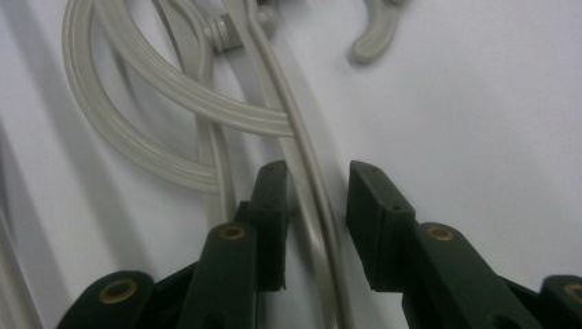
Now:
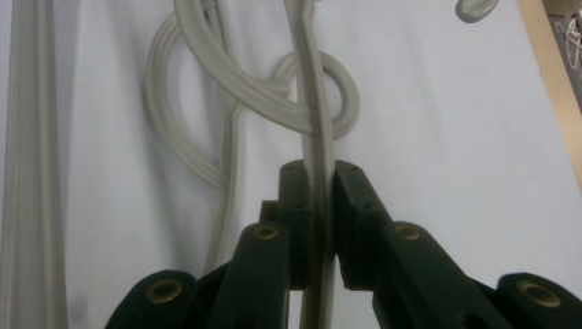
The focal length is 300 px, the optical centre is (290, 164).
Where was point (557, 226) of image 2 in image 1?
out of view
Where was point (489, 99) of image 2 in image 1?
out of view
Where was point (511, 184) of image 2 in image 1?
out of view
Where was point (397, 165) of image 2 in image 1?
[503, 69]
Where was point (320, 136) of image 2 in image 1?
moved
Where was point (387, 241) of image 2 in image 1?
on the gripper
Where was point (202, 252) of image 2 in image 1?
hidden
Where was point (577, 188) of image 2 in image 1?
out of view
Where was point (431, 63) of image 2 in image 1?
out of view
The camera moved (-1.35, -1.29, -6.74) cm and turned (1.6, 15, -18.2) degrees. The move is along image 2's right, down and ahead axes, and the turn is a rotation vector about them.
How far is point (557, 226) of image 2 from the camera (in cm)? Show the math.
Match in image 1: out of view, so can't triangulate
Estimated depth ≈ 26.9 cm
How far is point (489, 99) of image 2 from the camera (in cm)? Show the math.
Match in image 1: out of view, so can't triangulate
Estimated depth ≈ 27.2 cm
